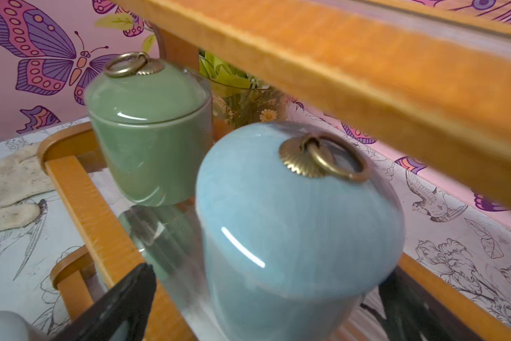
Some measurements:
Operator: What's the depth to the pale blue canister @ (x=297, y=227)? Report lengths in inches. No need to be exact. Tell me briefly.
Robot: Looks like 3 inches.
